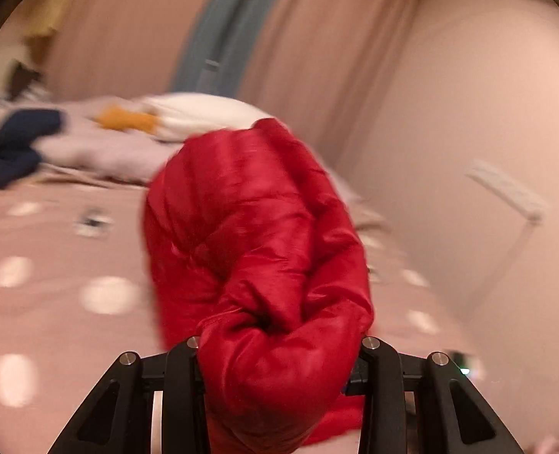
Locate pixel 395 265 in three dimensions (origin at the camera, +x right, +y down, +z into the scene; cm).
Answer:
(32.9, 10.8, 61.0)

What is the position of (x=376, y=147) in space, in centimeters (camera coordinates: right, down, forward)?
(61.0, -51.0, 134.5)

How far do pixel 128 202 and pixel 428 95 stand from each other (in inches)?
56.49

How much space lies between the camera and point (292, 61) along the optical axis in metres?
1.118

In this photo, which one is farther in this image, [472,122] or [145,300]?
[472,122]

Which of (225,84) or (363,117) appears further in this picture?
(363,117)

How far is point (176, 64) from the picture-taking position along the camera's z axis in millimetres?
981

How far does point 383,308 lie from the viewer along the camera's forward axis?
1.424ft

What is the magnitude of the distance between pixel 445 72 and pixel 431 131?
1.302ft

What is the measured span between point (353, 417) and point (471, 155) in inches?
42.83

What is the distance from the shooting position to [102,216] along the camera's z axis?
0.376 meters

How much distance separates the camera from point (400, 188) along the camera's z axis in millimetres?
1143

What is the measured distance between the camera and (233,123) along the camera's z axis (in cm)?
72.4

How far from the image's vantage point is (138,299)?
271 mm

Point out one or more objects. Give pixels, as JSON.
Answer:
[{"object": "dark blue garment", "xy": [14, 147]}]

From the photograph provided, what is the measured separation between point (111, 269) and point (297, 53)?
1383mm

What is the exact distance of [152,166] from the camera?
0.499 metres

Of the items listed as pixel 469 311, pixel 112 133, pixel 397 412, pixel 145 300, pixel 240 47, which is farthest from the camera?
pixel 240 47
